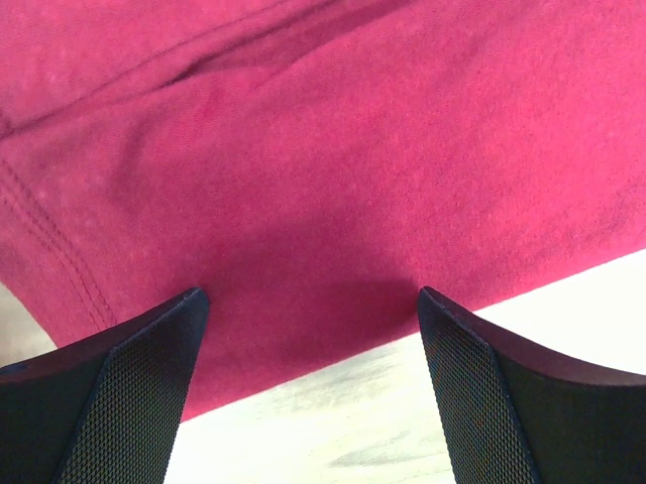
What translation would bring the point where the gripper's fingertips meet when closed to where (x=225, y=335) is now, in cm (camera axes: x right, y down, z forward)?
(-3.3, 1.6, 0.8)

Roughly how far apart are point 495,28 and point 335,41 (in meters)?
0.052

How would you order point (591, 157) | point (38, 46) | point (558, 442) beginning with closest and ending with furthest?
point (558, 442), point (38, 46), point (591, 157)

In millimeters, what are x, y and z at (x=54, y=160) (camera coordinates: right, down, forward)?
(-92, -29, 132)

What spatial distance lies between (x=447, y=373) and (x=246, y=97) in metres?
0.107

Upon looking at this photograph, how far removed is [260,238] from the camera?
146mm

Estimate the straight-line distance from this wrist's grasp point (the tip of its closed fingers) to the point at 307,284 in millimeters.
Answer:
6

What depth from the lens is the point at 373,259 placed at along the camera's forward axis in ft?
0.496

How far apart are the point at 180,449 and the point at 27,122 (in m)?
0.147

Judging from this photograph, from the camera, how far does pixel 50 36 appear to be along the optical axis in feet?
0.389

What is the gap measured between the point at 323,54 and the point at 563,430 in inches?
4.67

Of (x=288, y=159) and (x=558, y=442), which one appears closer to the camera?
(x=558, y=442)

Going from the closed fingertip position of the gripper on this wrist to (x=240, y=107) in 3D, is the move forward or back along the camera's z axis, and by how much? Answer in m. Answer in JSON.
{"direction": "back", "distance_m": 0.018}

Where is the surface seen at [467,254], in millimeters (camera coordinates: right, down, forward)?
(54, 3, 151)

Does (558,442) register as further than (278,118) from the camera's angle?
No

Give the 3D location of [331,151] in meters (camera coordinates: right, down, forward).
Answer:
(0.002, -0.033, 0.138)

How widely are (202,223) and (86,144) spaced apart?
4.5 cm

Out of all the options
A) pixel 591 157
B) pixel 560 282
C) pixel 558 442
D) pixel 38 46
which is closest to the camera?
pixel 558 442

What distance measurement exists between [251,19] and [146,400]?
0.115m

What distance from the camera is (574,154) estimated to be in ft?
0.469

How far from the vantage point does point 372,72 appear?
130 mm

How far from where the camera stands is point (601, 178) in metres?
0.145

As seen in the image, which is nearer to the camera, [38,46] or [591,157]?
[38,46]

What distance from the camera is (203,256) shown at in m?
0.147

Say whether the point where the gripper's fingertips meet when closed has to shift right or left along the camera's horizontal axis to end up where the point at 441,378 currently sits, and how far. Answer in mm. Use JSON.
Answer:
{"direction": "right", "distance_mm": 42}

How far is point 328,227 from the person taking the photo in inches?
5.76

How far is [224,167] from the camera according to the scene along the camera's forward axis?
13.7 cm
